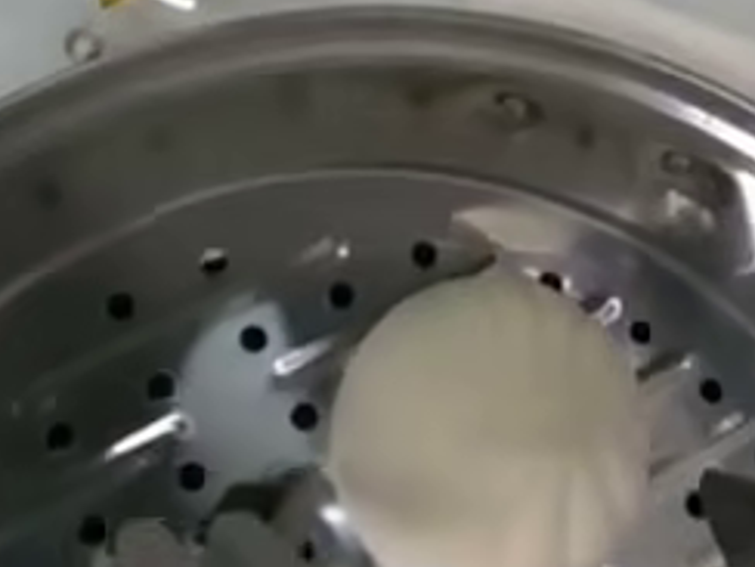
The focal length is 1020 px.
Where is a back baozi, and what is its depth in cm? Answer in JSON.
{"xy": [484, 429], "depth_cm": 22.1}
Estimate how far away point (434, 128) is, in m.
0.24
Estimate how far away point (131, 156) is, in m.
0.22
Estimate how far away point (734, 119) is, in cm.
21.2
